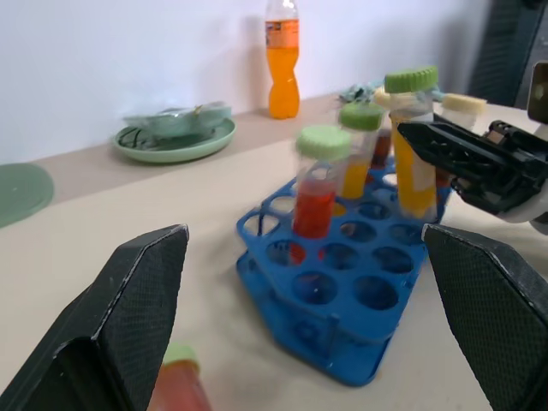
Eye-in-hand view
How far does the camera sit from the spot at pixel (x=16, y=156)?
495 mm

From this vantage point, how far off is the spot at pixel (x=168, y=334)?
83 mm

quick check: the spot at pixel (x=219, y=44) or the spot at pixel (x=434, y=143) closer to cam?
the spot at pixel (x=434, y=143)

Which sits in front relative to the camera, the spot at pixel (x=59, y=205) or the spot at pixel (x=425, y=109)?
the spot at pixel (x=425, y=109)

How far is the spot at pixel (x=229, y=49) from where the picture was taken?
630 mm

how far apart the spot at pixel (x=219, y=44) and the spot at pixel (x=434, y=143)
514 mm

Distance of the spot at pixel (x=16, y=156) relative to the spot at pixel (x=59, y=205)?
180 mm

